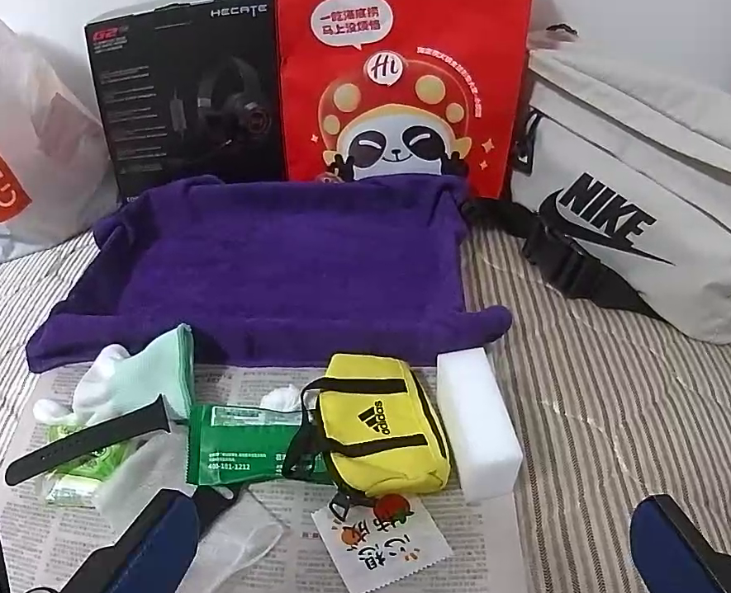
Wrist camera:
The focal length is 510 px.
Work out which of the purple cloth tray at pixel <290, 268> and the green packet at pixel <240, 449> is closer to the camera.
Looks like the green packet.

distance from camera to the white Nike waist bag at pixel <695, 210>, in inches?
Somewhere near 13.4 in.

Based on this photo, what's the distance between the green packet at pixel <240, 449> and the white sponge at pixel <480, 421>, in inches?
Around 5.9 in, point to point.

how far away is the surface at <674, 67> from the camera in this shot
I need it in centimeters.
It's 50.7 cm away.

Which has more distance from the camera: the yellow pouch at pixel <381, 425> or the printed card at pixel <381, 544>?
That would be the yellow pouch.

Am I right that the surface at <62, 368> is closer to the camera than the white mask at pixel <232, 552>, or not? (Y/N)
N

